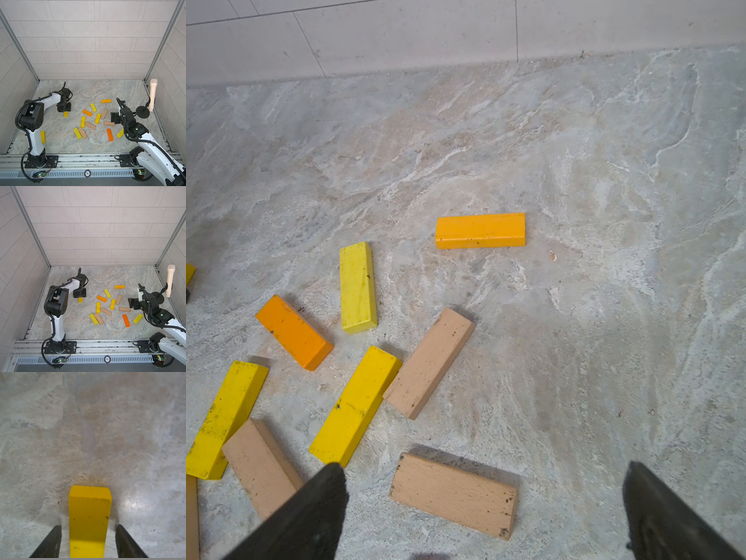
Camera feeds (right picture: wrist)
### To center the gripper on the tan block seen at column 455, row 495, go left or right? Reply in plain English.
I'm going with left.

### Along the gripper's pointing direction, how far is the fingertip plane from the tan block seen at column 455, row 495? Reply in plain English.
Roughly 7.7 cm.

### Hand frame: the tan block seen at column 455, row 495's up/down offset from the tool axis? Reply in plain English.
A correction of 12.7 cm down.

